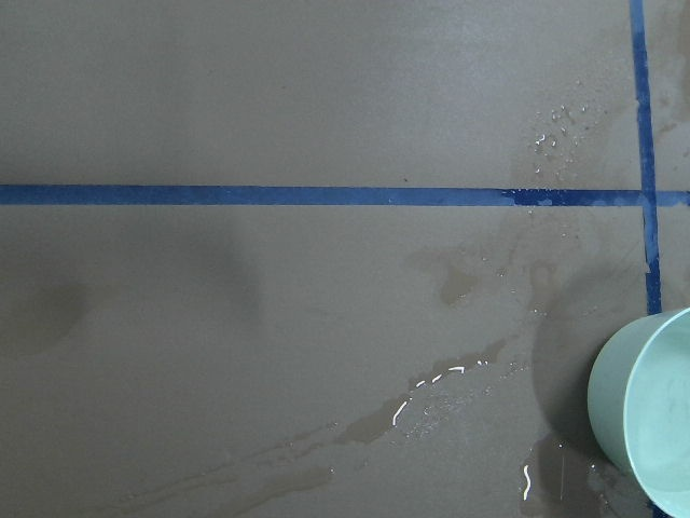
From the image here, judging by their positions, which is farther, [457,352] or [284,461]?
[457,352]

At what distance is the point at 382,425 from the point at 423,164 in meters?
0.146

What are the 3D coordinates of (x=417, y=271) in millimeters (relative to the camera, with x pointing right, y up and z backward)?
(40, -5, -279)

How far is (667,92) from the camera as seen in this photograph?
0.316 meters

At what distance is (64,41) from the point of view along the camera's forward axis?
0.813 feet

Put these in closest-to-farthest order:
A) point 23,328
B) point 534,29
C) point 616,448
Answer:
point 23,328 < point 616,448 < point 534,29

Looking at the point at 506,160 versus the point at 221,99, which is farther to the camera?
the point at 506,160

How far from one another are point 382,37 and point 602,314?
0.680 ft

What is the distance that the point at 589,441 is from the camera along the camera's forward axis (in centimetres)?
29.6

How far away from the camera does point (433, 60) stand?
28.6 cm

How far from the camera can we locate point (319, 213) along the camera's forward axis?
0.886 ft

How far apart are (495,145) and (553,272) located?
0.270 feet

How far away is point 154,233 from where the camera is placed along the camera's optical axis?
253 millimetres

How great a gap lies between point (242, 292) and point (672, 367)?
0.257 m

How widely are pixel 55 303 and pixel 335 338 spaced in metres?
0.140

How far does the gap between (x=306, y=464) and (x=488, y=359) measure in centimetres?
11.6

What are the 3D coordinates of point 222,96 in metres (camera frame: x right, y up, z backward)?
(-0.064, 0.086, -0.262)

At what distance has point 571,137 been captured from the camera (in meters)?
0.301

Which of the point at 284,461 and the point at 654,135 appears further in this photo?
the point at 654,135

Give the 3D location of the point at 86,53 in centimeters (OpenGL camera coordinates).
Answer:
(-12.9, 10.4, -25.0)

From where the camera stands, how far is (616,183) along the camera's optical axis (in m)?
0.306

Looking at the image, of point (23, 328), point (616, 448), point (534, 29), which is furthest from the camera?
point (534, 29)

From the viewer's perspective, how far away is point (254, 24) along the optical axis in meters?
0.266
